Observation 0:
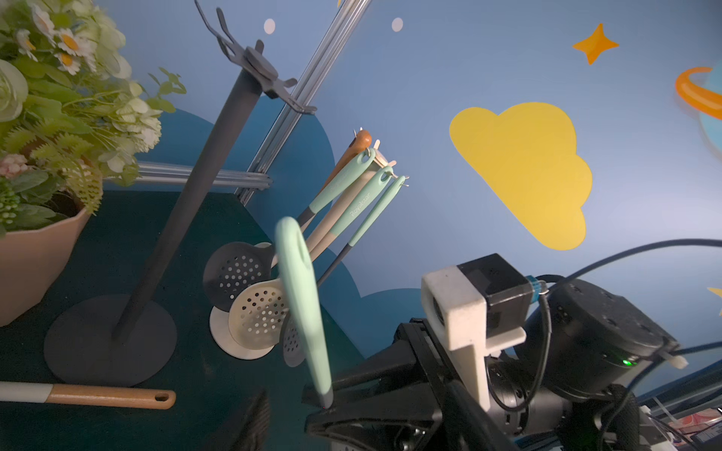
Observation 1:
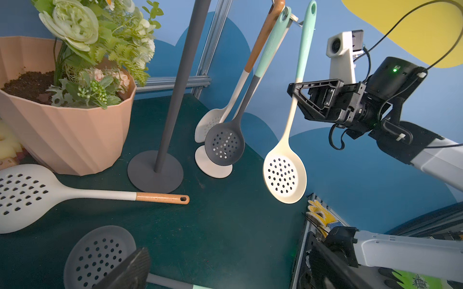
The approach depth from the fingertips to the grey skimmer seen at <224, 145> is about 32.4 cm.
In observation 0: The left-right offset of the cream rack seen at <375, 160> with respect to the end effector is 2.5 cm to the right.
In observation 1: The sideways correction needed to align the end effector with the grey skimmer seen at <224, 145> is 1.1 cm to the left.
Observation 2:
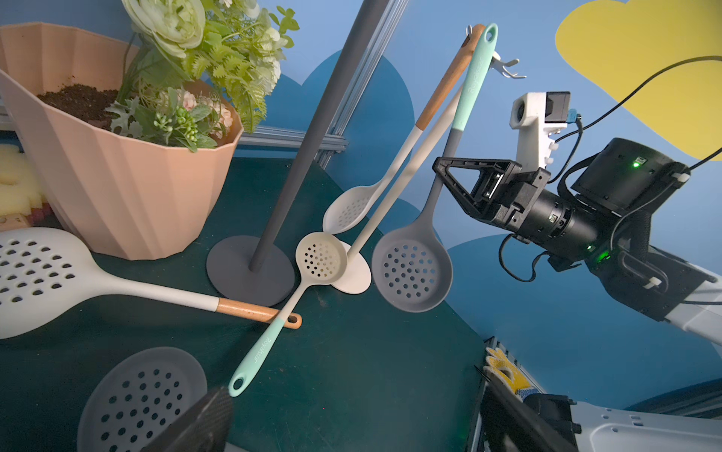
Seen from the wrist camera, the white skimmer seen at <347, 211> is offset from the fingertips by 1.4 cm to the left.
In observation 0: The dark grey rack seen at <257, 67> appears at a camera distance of 17.8 cm.
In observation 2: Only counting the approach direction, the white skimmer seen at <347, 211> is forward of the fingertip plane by 34.4 cm.
